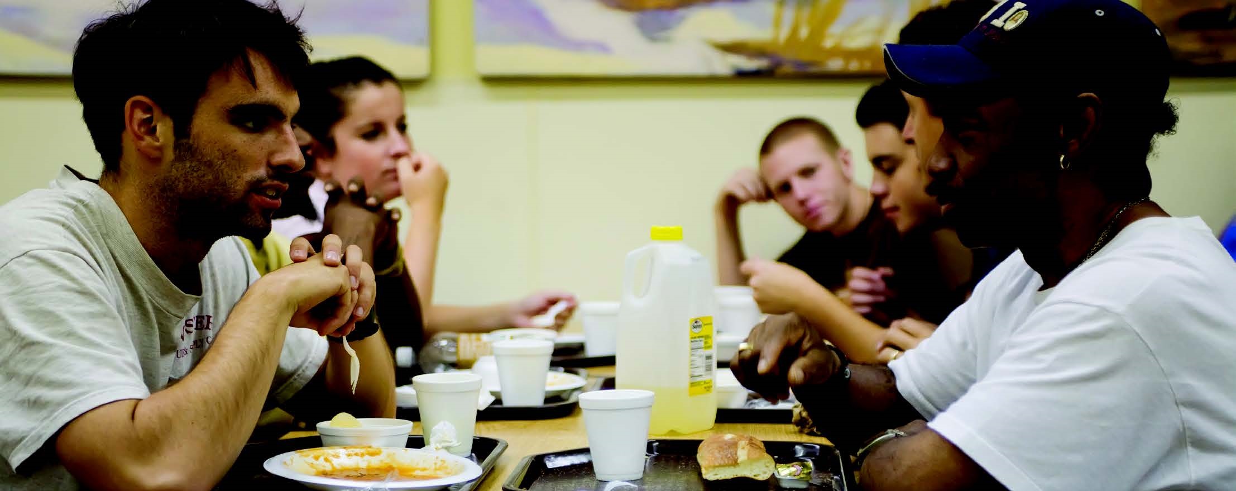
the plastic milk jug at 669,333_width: 0.11 meters.
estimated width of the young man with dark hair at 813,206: 0.41 meters.
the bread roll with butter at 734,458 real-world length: 0.08 meters.
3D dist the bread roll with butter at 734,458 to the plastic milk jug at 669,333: 0.28 meters.
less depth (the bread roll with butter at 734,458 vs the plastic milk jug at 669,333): The bread roll with butter.
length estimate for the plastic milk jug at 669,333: 0.24 meters.
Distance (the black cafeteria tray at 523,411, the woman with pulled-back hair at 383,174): 1.35 meters.
